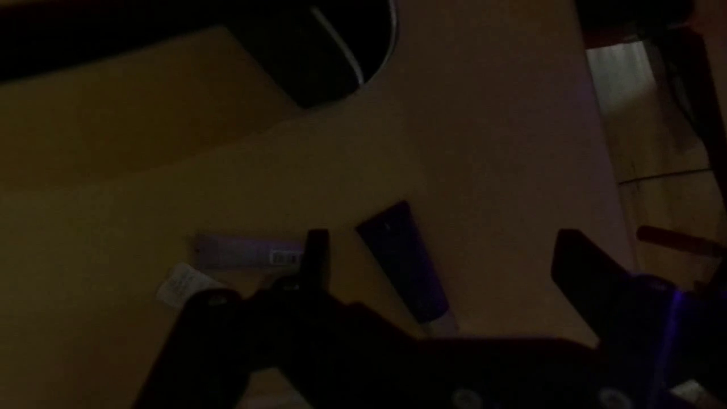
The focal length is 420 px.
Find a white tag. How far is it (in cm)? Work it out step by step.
Position in the image: (188, 282)
Endpoints: (180, 307), (200, 272)
Span in the image = sqrt((200 - 180)**2 + (307 - 272)**2) = 40 px
Actual span ~ 3.2 cm
Depth = focal length * actual span / span in the image = 420 * 3.2 / 40 = 33.6 cm
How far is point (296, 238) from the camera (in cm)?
33.2
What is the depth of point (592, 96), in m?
0.36
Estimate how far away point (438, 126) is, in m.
0.34
